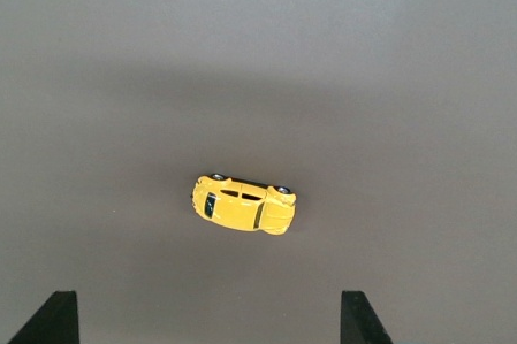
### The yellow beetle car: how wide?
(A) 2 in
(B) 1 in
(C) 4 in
(A) 2 in

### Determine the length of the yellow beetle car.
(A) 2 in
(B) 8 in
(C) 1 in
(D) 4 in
(D) 4 in

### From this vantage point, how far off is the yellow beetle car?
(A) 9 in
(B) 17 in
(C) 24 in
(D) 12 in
(B) 17 in

